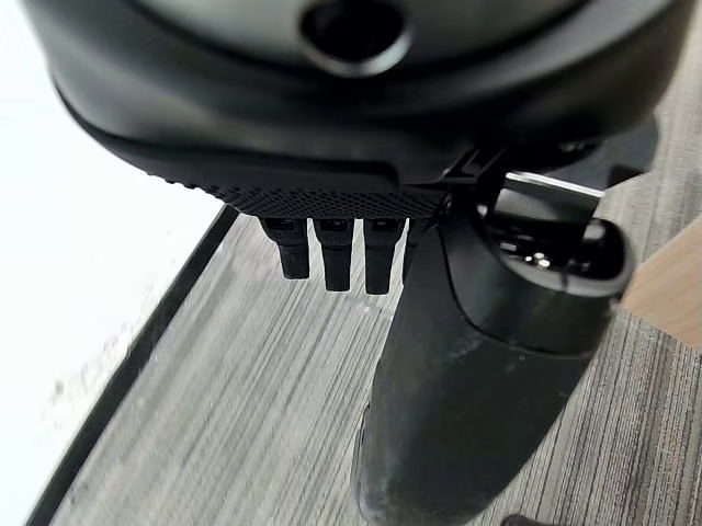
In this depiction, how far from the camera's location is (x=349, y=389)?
552 mm

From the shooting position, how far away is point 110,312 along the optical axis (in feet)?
1.867

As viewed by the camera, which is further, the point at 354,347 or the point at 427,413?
the point at 354,347

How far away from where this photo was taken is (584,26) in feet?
0.117

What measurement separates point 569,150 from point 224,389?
2.132 feet

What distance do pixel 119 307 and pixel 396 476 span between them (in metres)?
0.667

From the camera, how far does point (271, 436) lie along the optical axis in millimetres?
548

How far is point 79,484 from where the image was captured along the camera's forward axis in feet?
1.886

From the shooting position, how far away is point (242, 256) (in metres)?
0.689

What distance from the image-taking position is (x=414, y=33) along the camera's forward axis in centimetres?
3.9

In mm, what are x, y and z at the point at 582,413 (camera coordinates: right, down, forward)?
(310, 197, 475)

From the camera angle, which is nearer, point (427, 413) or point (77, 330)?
point (427, 413)

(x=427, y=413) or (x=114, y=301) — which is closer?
(x=427, y=413)

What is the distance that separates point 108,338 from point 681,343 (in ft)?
3.001

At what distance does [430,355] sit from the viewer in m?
0.062

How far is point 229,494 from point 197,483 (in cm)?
6.0

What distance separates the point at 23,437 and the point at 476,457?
2.428ft

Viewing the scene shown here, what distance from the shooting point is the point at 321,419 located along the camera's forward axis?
0.543 metres

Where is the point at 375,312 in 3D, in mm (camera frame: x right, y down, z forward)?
(17, 66, 594)

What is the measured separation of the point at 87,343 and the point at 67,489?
0.272 metres

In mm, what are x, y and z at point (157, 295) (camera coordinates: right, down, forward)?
(-400, 37, 638)
